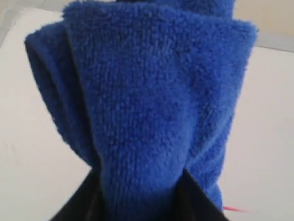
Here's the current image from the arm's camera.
* **the cloth at (x=147, y=89) depth from viewpoint:** 3.4 in
* **range to the board at (x=4, y=159):** 11.0 in
* **the point at (x=88, y=12) to the board at (x=4, y=159) straight line:** 9.1 in
* **the point at (x=42, y=108) z-depth:** 11.4 in
* **range the point at (x=42, y=108) to the point at (x=20, y=179):** 2.4 in
* **the point at (x=245, y=184) distance from viewpoint:** 9.9 in
